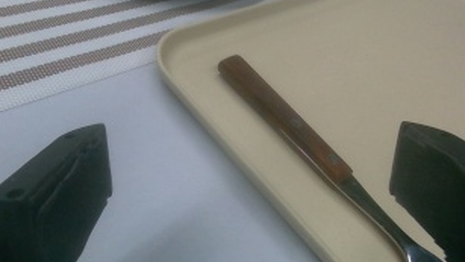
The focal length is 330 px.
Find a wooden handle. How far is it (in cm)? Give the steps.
Pixel: (238, 74)
Opposite edges: (224, 60), (344, 180)
Size in pixels = sqrt((344 - 224)^2 + (180 - 60)^2) = 170 px
Actual size: about 9.8 cm
Distance = focal length * actual size / size in pixels = 330 * 9.8 / 170 = 19.0 cm
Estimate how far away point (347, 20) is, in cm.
28.6
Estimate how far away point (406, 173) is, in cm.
8.6
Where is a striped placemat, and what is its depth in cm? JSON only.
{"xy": [24, 23], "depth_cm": 21.7}
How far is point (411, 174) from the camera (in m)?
0.084
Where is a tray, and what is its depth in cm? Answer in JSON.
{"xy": [396, 46], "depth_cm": 27.3}
